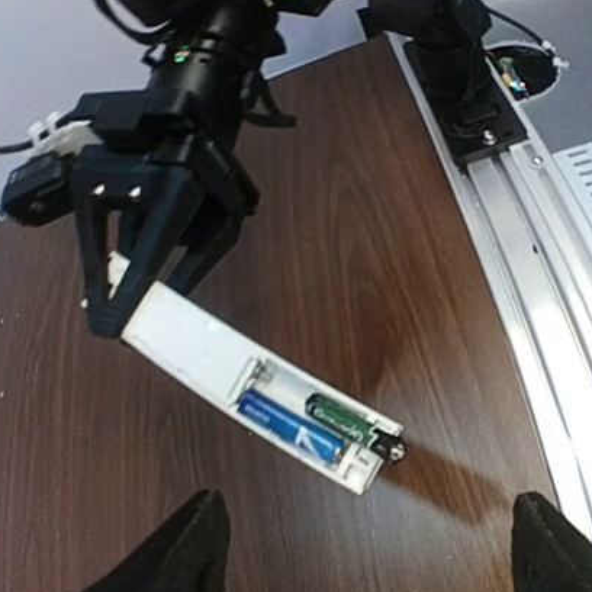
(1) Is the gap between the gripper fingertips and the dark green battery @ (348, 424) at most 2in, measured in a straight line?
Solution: no
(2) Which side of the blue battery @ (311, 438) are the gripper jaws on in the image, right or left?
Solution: right
